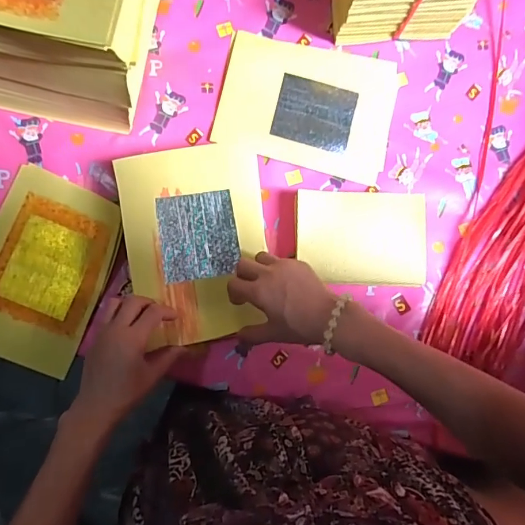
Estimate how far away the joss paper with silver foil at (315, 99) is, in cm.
59.5
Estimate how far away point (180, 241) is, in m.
0.502
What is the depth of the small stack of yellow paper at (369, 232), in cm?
56.7
